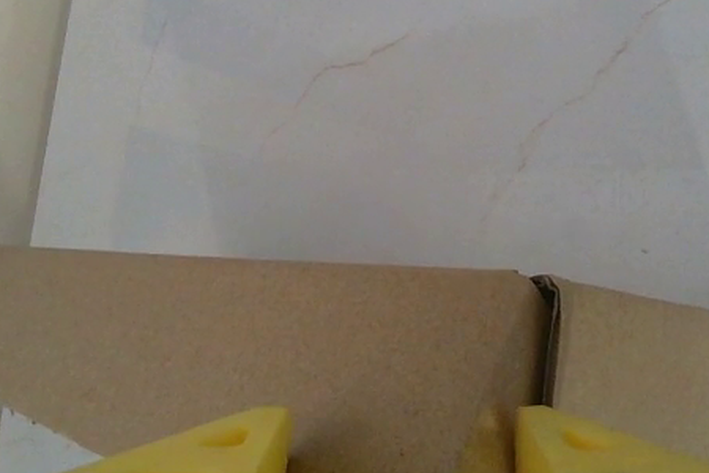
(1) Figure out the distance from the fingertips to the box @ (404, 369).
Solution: About 1.1 cm
